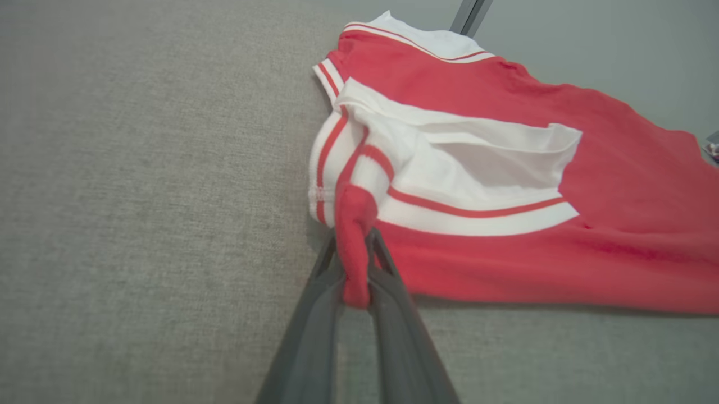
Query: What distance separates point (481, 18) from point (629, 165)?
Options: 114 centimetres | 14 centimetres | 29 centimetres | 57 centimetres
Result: 57 centimetres
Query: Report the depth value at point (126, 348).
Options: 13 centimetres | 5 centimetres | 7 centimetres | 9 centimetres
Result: 9 centimetres
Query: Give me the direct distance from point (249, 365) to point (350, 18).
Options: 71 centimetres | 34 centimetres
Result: 34 centimetres
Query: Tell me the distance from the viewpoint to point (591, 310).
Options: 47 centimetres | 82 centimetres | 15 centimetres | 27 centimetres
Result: 15 centimetres
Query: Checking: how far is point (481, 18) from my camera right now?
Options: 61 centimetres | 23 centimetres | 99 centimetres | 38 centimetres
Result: 61 centimetres
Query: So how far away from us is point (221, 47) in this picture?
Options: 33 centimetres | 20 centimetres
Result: 20 centimetres
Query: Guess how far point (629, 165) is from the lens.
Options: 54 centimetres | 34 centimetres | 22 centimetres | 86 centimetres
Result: 22 centimetres
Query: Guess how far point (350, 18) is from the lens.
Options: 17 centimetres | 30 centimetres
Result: 30 centimetres
